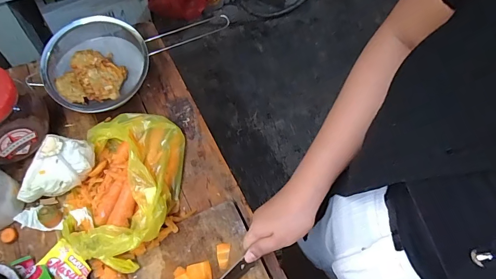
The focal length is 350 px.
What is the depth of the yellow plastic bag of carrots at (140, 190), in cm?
52.6
